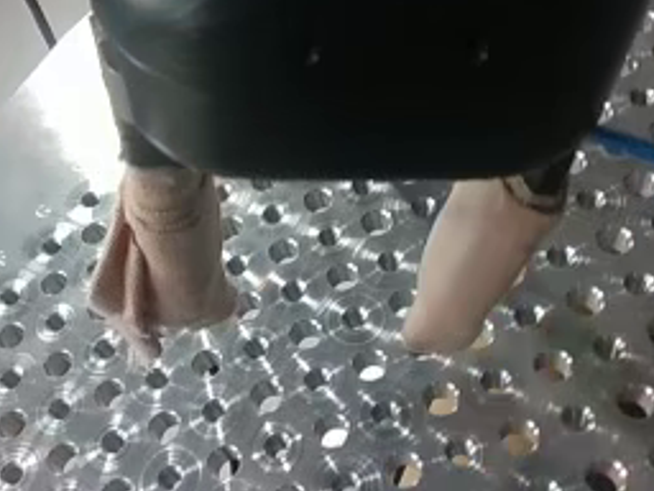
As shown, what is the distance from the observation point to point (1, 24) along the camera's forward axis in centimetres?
144.3

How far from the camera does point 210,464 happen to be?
0.640 ft

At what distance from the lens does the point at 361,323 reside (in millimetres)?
210

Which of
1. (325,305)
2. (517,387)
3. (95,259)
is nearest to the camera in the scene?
(517,387)

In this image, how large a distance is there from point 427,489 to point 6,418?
0.383 feet

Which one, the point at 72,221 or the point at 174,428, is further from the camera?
the point at 72,221

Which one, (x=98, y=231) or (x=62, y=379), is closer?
(x=62, y=379)

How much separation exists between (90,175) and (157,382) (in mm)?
83

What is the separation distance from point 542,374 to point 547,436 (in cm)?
1.6

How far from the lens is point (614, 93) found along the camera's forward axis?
0.779 ft

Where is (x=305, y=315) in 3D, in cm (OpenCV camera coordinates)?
(-0.6, 1.9, 21.4)

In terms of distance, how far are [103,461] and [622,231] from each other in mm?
150

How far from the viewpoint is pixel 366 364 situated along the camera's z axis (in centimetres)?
20.3

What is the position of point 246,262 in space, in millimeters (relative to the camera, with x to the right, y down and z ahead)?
(-24, 5, 227)

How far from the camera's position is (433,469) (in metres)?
0.186

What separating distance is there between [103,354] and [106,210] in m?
0.052

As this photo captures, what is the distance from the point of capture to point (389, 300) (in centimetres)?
21.2

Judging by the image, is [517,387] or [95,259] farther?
[95,259]

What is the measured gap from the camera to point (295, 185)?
0.239 m

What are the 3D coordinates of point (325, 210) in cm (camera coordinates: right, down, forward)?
(0.0, -1.0, 23.2)

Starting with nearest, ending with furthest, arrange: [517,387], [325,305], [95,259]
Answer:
[517,387] → [325,305] → [95,259]

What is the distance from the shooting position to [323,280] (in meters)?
0.219
